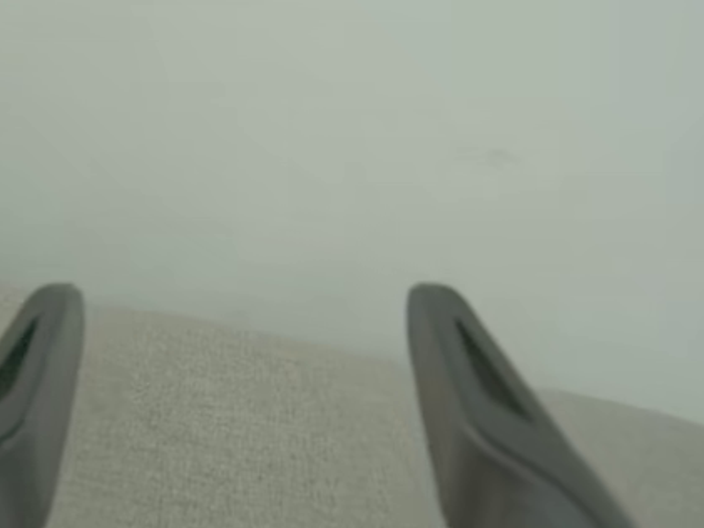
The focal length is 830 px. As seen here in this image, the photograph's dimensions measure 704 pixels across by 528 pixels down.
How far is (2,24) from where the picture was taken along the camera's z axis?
0.505 metres

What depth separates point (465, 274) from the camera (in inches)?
23.45

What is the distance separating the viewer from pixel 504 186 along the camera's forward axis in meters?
0.568

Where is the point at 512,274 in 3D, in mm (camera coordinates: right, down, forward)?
(112, 7, 598)

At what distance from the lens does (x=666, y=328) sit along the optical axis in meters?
0.621

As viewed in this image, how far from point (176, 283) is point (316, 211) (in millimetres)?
118

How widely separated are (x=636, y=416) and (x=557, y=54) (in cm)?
22.9

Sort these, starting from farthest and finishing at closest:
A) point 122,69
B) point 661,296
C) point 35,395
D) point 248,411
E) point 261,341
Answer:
point 661,296
point 122,69
point 261,341
point 248,411
point 35,395

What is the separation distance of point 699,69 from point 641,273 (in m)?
0.143

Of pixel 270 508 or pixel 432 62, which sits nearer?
pixel 270 508

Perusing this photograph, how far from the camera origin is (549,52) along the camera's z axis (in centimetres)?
53.2

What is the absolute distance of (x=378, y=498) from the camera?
0.309 metres

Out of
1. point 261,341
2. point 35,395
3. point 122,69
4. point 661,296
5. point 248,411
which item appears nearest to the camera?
point 35,395

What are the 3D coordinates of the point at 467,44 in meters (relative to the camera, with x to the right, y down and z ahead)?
(0.071, -0.139, 0.526)

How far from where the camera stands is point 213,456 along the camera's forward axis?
0.987 feet

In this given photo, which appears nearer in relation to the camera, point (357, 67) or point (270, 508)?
point (270, 508)

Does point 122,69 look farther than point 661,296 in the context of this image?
No

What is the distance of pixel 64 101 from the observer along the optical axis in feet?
1.736

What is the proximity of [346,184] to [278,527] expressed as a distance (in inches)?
12.64

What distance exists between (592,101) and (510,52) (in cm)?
6.3

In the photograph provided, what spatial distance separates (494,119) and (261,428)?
0.992ft

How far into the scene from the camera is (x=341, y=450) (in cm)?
33.0

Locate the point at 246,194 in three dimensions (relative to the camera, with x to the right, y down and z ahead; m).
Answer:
(-0.074, -0.049, 0.564)
